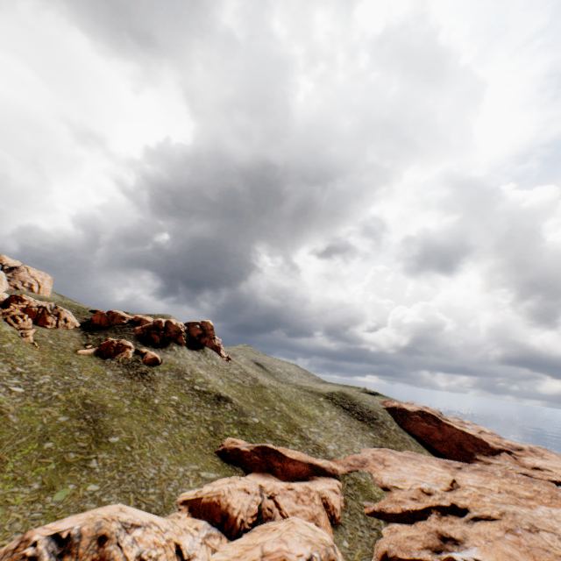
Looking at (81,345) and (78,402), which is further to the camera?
(81,345)

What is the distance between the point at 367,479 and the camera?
42719 millimetres

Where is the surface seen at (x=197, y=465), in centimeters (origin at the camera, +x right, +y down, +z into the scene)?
(-1036, 2309, 3509)

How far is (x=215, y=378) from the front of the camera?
201 feet

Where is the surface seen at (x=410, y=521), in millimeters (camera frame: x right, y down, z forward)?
(16010, 29702, 34500)

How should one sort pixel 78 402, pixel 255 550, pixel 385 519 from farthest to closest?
pixel 78 402 > pixel 385 519 > pixel 255 550

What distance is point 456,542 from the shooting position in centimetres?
2827

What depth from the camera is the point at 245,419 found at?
161 ft

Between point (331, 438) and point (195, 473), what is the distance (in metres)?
28.1

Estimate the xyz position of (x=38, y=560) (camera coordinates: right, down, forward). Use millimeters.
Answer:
(-13339, 15413, 15438)

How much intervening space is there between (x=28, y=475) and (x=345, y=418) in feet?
181

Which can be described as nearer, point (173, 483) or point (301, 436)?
point (173, 483)

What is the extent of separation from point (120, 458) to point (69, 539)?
1595cm

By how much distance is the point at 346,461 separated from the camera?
147ft

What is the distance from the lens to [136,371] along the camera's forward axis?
168 feet

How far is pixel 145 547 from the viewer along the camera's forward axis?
18422mm

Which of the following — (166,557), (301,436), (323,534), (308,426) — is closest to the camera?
(166,557)

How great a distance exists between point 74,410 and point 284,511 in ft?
95.4

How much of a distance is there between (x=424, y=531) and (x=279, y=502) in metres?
16.2

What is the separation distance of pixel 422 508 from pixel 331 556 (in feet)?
67.1

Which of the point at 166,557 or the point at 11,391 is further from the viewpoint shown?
the point at 11,391

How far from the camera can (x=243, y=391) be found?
197 ft

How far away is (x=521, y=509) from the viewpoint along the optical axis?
129 ft
